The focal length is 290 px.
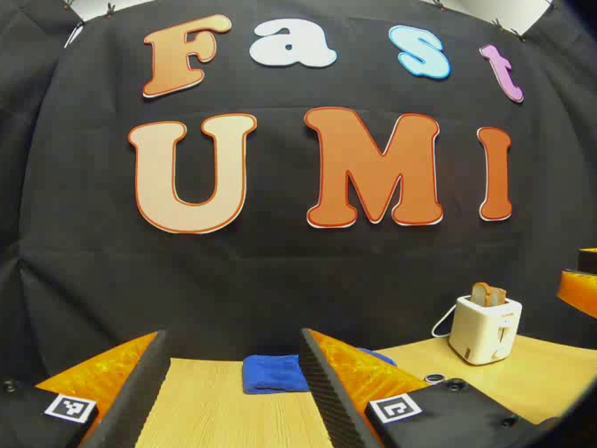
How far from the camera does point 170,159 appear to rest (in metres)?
0.610

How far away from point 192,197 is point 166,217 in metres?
0.084

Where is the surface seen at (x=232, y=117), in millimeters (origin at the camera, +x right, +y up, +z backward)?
(-149, 295, -626)

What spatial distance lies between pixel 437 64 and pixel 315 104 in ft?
1.631

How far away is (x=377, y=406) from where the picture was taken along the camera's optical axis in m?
0.072

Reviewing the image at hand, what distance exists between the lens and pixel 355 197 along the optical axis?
64.3 cm

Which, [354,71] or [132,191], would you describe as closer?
[132,191]

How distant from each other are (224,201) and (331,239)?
0.871 feet

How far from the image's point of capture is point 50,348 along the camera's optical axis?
1.571 ft

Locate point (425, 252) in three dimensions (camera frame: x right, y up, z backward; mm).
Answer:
(337, -83, -689)

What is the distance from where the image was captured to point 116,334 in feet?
1.885

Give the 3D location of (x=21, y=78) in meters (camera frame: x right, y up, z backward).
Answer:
(-0.701, 0.459, -0.372)

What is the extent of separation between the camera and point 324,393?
0.100 metres

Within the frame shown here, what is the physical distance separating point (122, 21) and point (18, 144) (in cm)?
57.9

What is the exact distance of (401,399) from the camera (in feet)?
0.242

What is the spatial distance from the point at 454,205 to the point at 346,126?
0.369 metres

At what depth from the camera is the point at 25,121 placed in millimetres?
437

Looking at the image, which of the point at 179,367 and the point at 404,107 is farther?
the point at 404,107

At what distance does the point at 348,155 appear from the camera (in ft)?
2.077

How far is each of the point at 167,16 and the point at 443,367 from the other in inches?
53.80

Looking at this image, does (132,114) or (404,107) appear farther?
(404,107)
